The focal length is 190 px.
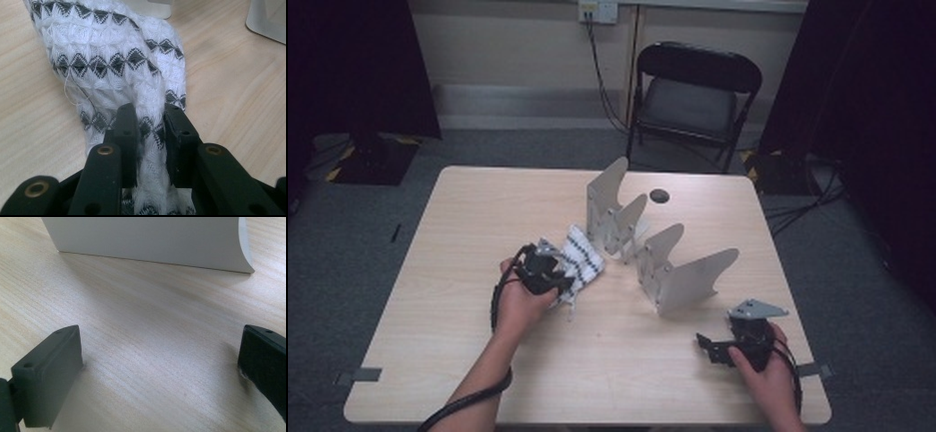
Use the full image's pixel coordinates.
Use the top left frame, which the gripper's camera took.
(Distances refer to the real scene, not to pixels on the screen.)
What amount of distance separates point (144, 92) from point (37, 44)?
4.23 inches

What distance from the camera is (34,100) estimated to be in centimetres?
12.4

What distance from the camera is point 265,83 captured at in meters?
0.163

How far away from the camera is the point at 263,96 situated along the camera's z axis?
15.6 cm

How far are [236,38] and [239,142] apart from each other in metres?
0.101

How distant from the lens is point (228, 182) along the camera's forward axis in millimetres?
58

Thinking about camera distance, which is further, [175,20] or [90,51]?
[175,20]

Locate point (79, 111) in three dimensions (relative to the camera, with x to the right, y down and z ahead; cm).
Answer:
(-3.6, 0.2, 10.7)

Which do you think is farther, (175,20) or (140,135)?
(175,20)

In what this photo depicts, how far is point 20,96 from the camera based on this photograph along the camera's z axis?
0.404 ft

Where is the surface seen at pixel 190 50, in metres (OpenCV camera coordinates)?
(0.040, -0.048, 0.166)

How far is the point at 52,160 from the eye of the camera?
110mm

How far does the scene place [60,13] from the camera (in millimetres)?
91

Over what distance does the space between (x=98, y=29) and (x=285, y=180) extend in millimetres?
93

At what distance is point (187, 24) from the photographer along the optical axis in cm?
18.0

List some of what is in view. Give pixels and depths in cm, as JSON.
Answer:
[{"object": "cloth", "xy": [118, 54], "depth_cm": 9.0}]

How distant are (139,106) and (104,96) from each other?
0.064 feet

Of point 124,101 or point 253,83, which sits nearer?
point 124,101
